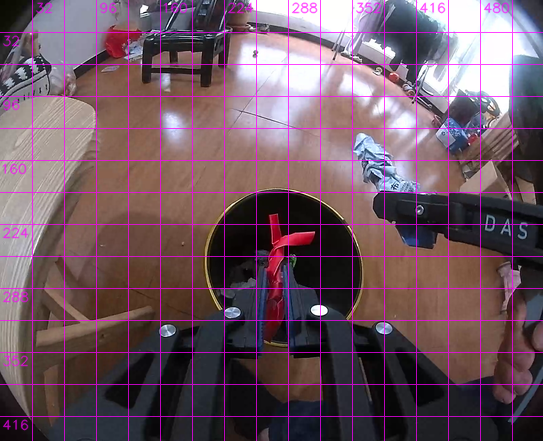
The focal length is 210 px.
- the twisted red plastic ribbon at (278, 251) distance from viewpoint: 13.8cm
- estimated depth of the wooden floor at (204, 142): 69.6cm
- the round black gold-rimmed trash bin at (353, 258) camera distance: 33.9cm
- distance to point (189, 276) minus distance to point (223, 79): -47.7cm
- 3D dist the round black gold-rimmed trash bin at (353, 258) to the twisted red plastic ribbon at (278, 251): 24.7cm
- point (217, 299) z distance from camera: 24.8cm
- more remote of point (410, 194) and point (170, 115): Point (170, 115)
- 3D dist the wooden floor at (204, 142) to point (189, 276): 47.5cm
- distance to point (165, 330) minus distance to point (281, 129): -76.4cm
